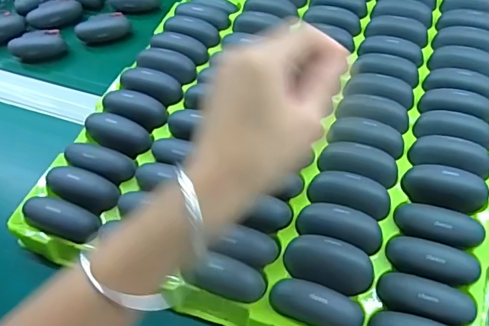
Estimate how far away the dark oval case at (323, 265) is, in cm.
32.2
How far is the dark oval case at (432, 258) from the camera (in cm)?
31.4
